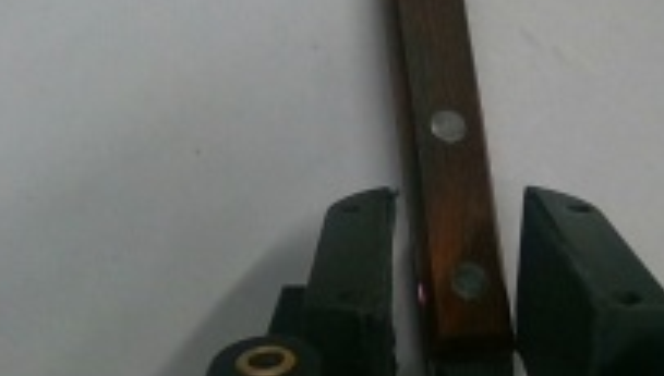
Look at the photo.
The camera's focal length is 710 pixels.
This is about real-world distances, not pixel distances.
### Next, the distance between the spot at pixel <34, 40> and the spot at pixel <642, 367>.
Close to 11.3 cm.

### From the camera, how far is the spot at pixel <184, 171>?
Estimated at 12.0 cm.

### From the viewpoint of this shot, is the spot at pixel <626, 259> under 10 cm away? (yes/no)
Yes

